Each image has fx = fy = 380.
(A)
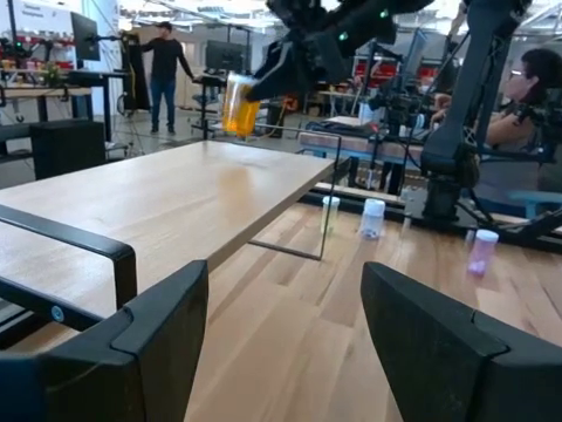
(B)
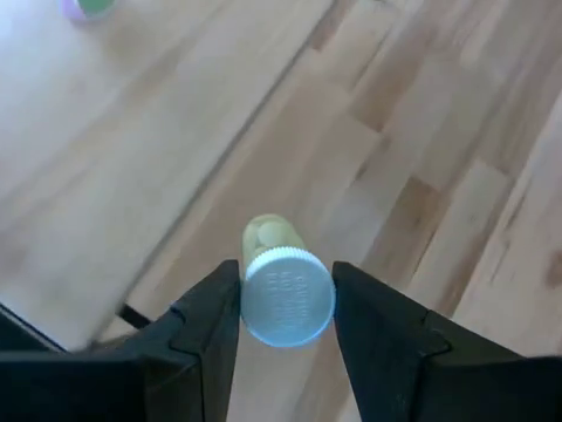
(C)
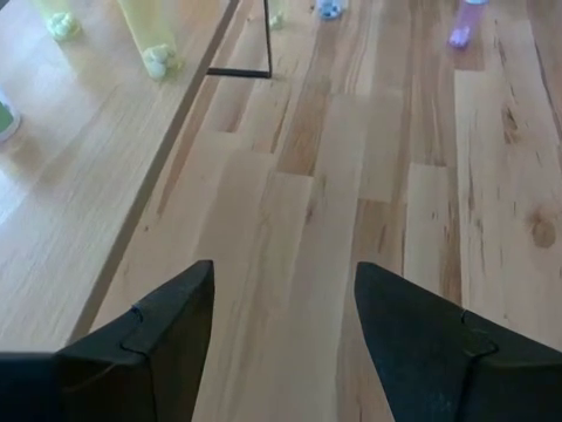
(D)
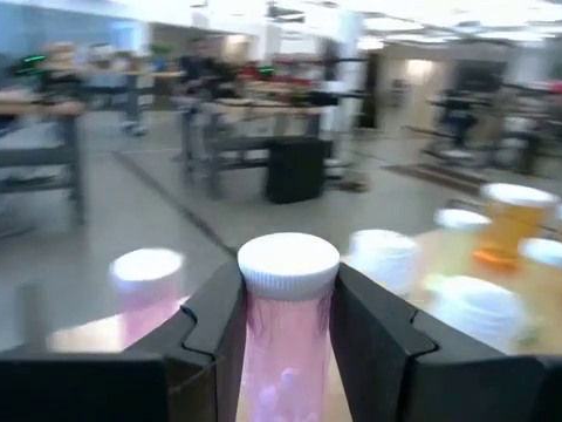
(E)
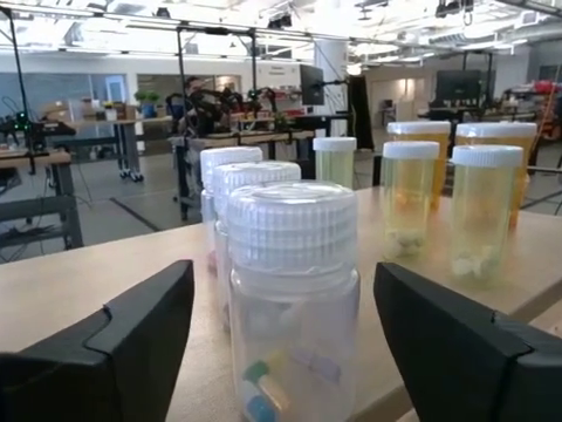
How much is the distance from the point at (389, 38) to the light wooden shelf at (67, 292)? It's about 5.144 metres.
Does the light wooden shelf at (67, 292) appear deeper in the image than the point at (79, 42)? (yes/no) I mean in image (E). No
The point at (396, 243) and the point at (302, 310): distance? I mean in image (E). It's about 0.137 metres.
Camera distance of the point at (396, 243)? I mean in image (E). 0.213 metres or so.
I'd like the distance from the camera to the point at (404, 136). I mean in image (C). Estimated at 0.392 metres.
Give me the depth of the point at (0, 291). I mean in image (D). The camera is 1.754 metres from the point at (0, 291).
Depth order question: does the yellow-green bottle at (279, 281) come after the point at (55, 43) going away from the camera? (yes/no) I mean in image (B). No
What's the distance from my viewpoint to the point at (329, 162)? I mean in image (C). Depth: 0.381 metres.
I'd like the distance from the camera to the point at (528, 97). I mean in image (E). The depth is 4.488 metres.
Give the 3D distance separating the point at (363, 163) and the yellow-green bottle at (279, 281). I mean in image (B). Close to 0.278 metres.
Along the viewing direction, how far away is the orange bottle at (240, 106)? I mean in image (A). I'd estimate 0.468 metres.
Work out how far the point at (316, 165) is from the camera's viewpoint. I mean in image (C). I'd say 0.379 metres.
